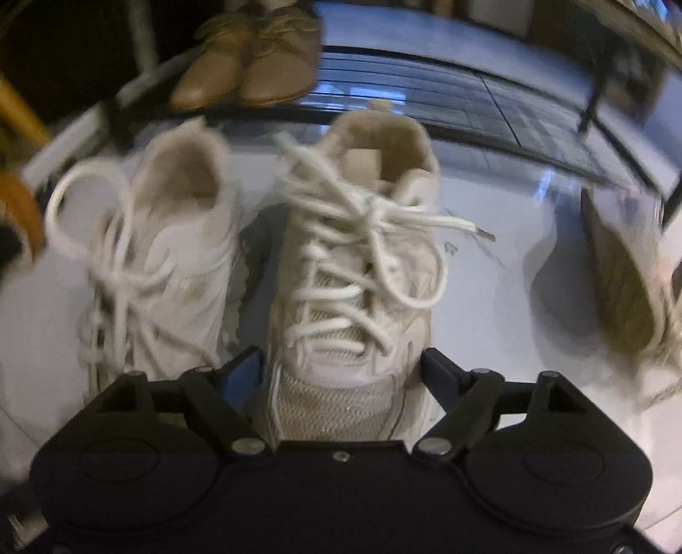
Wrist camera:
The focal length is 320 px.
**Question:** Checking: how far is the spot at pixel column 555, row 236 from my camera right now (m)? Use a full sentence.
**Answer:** The distance between the lens and the spot at pixel column 555, row 236 is 0.264 metres.

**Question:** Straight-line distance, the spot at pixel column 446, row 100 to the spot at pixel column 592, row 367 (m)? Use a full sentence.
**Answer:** Going straight from the spot at pixel column 446, row 100 to the spot at pixel column 592, row 367 covers 0.437 metres.

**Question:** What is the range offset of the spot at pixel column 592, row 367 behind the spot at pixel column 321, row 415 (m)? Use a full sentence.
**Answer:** In this image, the spot at pixel column 592, row 367 is behind the spot at pixel column 321, row 415 by roughly 0.077 metres.

